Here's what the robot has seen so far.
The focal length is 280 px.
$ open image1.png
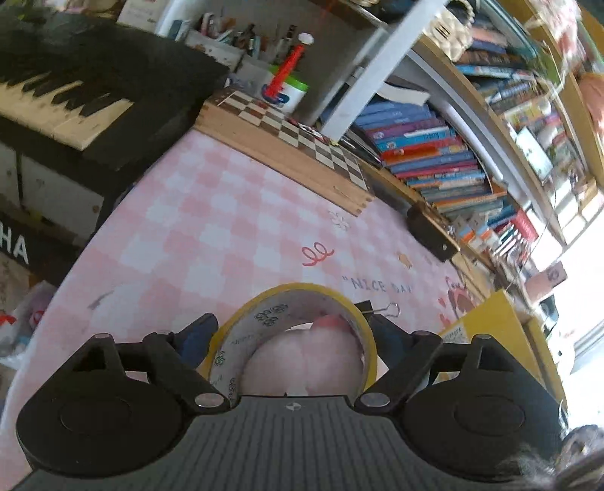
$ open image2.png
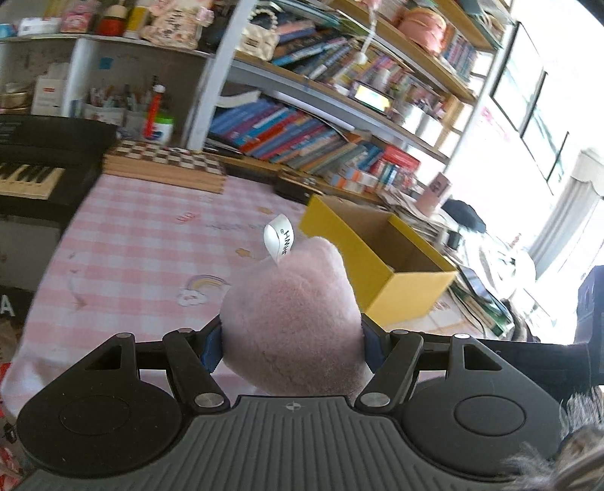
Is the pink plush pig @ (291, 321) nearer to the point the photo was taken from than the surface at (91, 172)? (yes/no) yes
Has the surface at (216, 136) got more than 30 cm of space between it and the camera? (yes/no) yes
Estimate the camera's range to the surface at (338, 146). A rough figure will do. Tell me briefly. Close to 89 cm.
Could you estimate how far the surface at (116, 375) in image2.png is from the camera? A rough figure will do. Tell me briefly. Depth: 6 cm.
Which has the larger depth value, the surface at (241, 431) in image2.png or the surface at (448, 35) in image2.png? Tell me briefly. It would be the surface at (448, 35) in image2.png.
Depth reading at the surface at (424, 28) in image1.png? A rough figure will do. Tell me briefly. Estimated at 33 cm.
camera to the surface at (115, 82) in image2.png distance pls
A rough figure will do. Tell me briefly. Depth: 67 cm.
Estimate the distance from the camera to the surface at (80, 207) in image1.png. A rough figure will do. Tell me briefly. Somewhere near 67 cm.
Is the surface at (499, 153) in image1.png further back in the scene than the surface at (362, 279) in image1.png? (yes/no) yes
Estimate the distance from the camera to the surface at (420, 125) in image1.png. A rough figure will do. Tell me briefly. About 54 cm.
